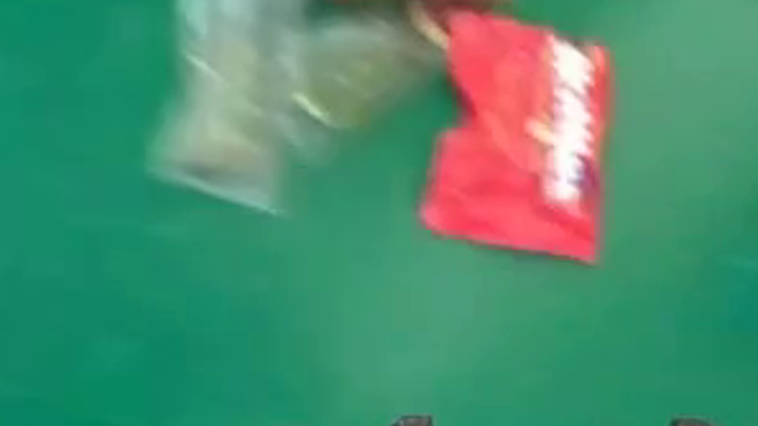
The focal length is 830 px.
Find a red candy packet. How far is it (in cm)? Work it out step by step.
Position in the image: (514, 190)
Edges: (507, 246), (540, 30)
Size in the image = √((540 - 507)² + (246 - 30)²) = 219 px
True size ≈ 7.8 cm
Depth = focal length × true size / size in the image = 830 × 7.8 / 219 = 29.6 cm
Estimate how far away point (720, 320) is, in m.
0.334
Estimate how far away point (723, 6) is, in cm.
33.6
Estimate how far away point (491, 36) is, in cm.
28.8
